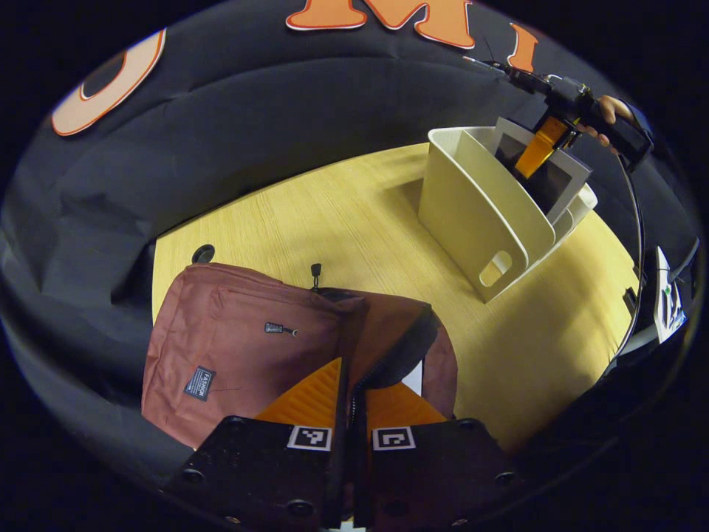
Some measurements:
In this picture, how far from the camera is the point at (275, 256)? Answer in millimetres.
389 mm

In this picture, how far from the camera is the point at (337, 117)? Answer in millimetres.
352 mm

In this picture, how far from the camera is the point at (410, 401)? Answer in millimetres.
91 mm

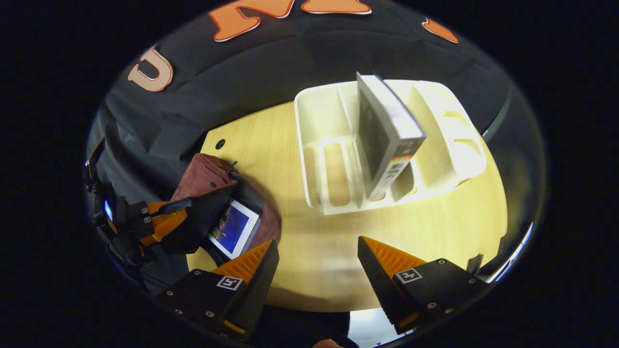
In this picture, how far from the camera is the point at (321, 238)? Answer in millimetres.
322 mm

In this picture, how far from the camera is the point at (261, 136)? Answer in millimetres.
499 mm

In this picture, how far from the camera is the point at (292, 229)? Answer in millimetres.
348 mm

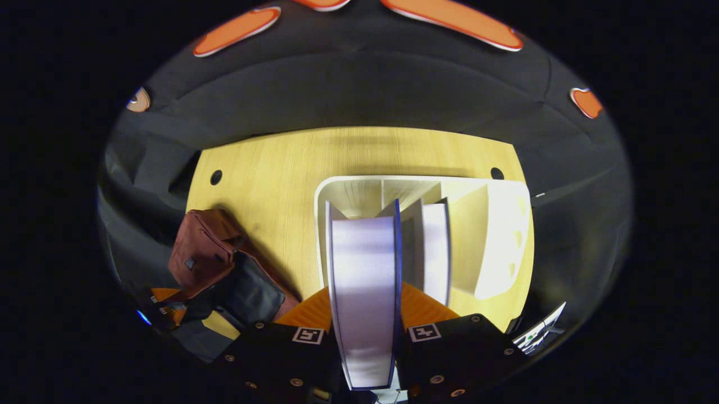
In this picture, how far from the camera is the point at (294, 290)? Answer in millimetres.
368 mm

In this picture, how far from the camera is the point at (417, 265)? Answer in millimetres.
181 mm

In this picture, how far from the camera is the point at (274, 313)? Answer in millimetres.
323 mm

